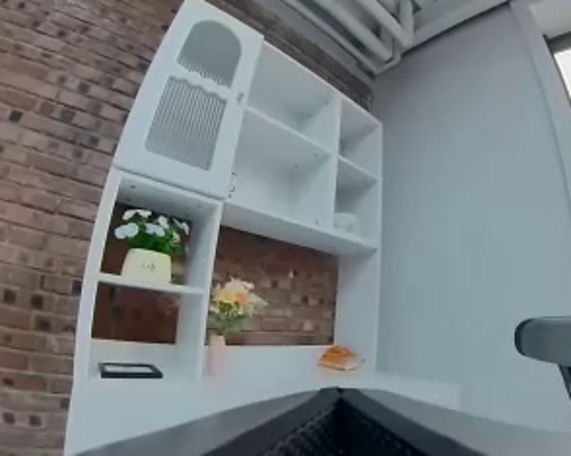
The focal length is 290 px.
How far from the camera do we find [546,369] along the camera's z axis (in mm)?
737

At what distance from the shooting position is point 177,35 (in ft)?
2.628

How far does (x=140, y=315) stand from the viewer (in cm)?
90.9

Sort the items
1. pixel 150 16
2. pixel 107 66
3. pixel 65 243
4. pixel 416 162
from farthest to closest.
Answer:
pixel 416 162 > pixel 150 16 > pixel 107 66 > pixel 65 243

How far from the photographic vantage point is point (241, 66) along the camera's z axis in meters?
0.920

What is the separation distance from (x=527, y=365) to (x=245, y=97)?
1.389 m

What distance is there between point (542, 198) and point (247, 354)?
4.371 feet

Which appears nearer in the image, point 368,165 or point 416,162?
point 368,165

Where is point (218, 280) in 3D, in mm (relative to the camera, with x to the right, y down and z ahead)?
(-253, 193, 1093)

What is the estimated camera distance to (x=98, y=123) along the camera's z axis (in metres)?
0.935

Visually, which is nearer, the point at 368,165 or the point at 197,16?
the point at 197,16

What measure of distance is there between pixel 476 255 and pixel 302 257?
79.2cm

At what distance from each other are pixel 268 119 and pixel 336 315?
0.873m

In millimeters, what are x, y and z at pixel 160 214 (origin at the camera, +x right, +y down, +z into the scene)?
(-369, -42, 857)

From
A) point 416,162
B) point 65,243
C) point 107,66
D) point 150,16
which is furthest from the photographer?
point 416,162

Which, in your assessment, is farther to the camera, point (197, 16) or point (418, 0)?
point (418, 0)

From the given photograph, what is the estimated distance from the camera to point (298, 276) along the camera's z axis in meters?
1.316

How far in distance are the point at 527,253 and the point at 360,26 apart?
4.832 feet

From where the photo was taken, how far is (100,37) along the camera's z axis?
95.6cm

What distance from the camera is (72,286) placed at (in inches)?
32.25

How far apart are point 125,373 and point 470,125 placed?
1733 mm

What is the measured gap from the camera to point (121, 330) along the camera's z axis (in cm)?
86.2

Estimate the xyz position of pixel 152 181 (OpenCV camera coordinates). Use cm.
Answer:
(-33.1, -11.6, 71.7)
